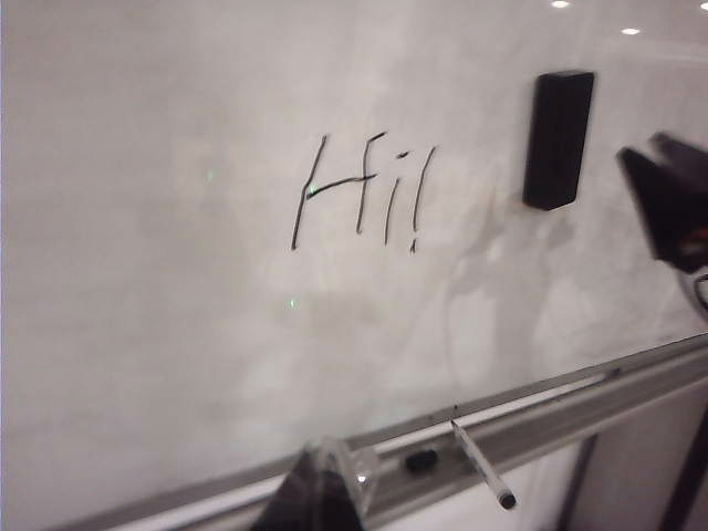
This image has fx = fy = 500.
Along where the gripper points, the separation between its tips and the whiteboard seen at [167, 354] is 0.221 m.
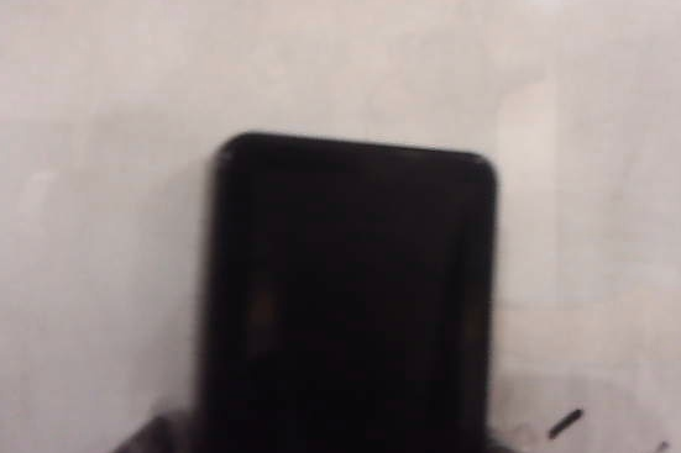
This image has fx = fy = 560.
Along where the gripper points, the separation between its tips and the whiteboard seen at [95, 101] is 0.029 m.
